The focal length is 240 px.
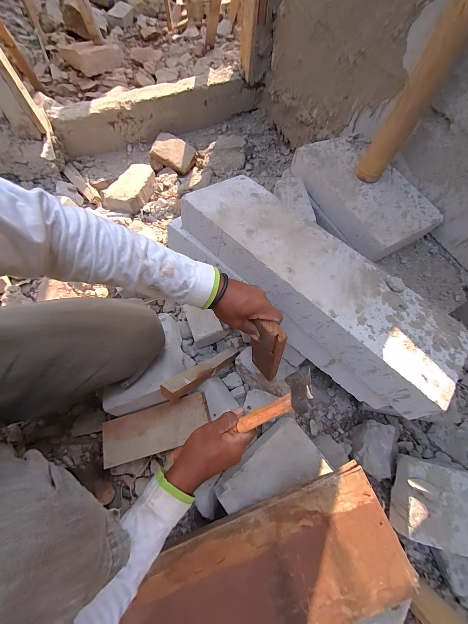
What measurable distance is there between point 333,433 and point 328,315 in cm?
34.7

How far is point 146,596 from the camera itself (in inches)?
15.44

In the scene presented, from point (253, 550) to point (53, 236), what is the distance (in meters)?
0.538

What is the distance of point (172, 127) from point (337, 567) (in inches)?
53.85

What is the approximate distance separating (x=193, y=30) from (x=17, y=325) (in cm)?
197.2

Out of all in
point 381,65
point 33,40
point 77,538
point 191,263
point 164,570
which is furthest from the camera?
point 33,40

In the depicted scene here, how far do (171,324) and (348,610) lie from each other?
584 millimetres

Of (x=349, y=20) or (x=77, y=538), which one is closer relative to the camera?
(x=77, y=538)

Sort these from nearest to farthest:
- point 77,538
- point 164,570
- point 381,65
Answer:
point 77,538, point 164,570, point 381,65

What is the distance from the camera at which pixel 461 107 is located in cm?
52.3

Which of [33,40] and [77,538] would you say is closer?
[77,538]

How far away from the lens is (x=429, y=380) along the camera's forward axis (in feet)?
1.234

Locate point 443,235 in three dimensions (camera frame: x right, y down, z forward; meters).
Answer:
(0.575, -0.210, 0.665)

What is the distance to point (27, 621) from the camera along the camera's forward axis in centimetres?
15.7

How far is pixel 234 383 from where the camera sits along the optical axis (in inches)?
23.88

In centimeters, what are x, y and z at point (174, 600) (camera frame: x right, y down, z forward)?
(-9.5, 46.3, 38.9)

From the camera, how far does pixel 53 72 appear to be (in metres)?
1.266

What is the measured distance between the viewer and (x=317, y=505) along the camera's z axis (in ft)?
1.288

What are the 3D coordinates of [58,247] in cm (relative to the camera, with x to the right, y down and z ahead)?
(-19.9, -7.4, 27.6)

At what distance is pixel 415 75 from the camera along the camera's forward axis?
47.5 cm

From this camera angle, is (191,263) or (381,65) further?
(381,65)

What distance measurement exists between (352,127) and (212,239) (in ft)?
2.087

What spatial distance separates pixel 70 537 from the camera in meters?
0.189
